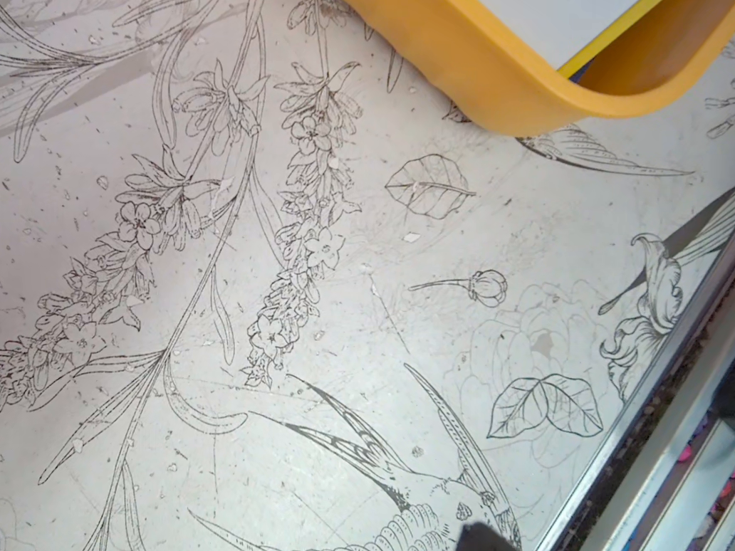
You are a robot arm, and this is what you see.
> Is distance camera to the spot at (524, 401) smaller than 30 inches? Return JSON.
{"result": true}
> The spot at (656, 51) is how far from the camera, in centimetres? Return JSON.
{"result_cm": 26.8}
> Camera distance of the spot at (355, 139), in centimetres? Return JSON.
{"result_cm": 26.7}
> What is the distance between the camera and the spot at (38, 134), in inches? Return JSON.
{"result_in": 8.0}
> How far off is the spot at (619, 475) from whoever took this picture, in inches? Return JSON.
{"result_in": 12.3}
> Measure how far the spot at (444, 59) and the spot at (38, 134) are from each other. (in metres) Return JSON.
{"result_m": 0.201}
